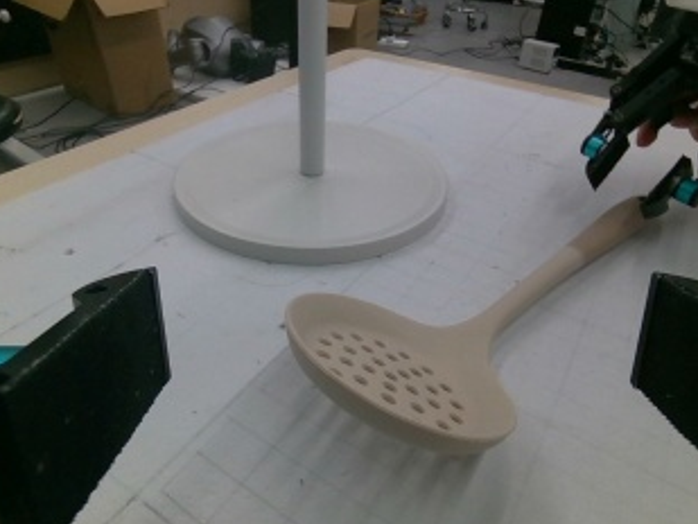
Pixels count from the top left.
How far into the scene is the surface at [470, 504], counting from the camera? I'd say 0.185 m.
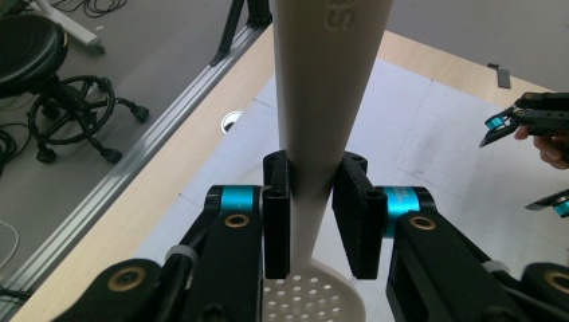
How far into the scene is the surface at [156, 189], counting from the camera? I'd say 0.433 m.
